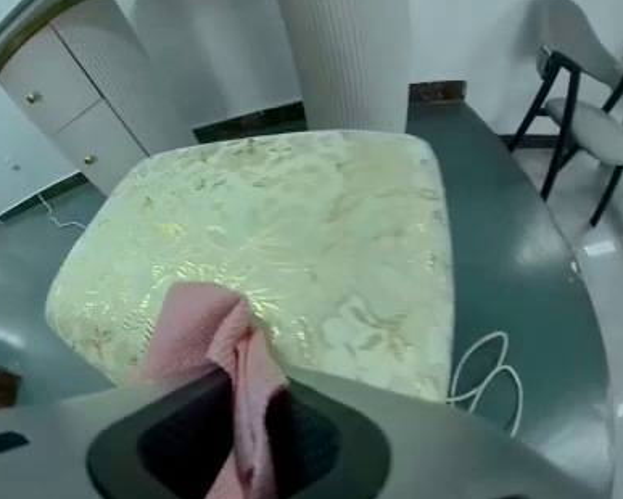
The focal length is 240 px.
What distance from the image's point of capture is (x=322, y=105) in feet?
1.815

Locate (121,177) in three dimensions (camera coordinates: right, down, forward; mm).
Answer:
(-541, -215, 546)

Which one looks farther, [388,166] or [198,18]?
[198,18]

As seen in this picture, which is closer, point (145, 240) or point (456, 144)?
point (145, 240)

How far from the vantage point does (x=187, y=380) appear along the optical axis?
0.076m

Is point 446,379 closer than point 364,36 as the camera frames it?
Yes

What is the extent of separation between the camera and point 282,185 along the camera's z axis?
0.171m

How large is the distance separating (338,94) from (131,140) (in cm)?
55.0

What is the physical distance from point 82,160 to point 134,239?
0.597 m

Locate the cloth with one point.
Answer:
(210,329)

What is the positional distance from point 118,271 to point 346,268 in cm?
16.8

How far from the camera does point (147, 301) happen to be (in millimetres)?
133

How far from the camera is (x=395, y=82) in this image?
1.622ft

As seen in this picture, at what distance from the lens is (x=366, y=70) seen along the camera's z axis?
455 mm

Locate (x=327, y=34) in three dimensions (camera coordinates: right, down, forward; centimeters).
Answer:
(5.8, -42.0, 39.7)

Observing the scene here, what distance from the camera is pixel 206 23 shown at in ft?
1.999

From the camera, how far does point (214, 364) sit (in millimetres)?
92

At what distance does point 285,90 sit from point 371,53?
1.880ft
